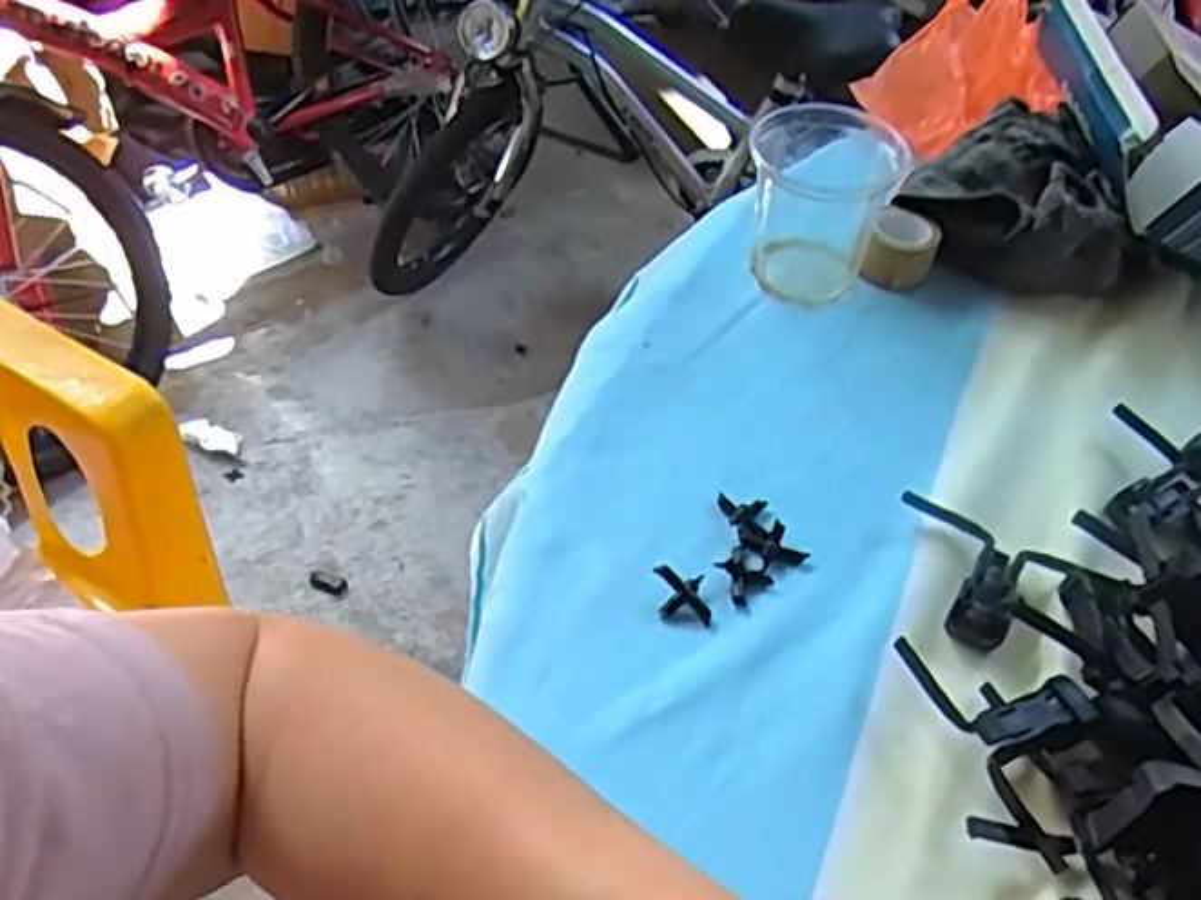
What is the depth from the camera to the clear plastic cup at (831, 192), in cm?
50.6
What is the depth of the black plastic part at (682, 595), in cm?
38.4
